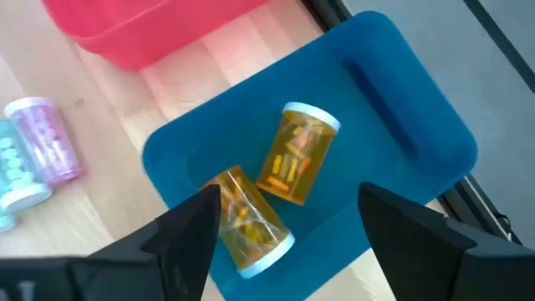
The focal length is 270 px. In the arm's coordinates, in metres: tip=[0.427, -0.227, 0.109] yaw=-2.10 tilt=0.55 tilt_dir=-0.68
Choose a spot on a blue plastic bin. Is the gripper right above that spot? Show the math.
Blue plastic bin: at (402, 118)
Spot straight below the gripper: (267, 199)
Offset right in the picture ≈ 0.107 m
Offset up in the picture ≈ 0.063 m
Picture right, in the arm's axes = (cos(yaw), sin(yaw)) = (cos(-2.10), sin(-2.10)) = (-0.505, -0.863)
Picture up, in the arm's axes = (-sin(yaw), cos(yaw)) = (0.863, -0.505)
Move = offset right × picture right + offset up × picture up = 0.107 × (-0.505, -0.863) + 0.063 × (0.863, -0.505) = (0.000, -0.124) m
New position = tip + move = (0.427, -0.227) + (0.000, -0.124) = (0.427, -0.351) m
Length of the move = √(0.000² + (-0.124)²) = 0.124 m
Lined up (within 0.02 m)? 0.124 ≥ 0.02, so no
